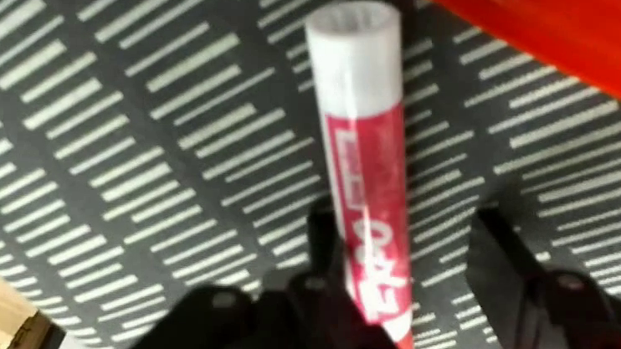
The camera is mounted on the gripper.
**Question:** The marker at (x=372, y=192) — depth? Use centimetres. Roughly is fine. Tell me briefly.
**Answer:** Looking through the camera, the marker at (x=372, y=192) is about 14 cm away.

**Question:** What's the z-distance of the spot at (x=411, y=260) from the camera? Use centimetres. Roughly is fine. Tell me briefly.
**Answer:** The z-distance from the camera to the spot at (x=411, y=260) is 16 cm.

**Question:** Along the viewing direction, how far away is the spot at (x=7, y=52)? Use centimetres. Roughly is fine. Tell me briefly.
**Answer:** The spot at (x=7, y=52) lies at roughly 14 cm from the camera.

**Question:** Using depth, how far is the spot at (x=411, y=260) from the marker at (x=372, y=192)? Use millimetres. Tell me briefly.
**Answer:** A string stretched from the spot at (x=411, y=260) to the marker at (x=372, y=192) would measure 37 mm.

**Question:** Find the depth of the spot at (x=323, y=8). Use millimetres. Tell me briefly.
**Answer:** Looking through the camera, the spot at (x=323, y=8) is about 120 mm away.

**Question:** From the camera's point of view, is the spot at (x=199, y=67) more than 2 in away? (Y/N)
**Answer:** Y.

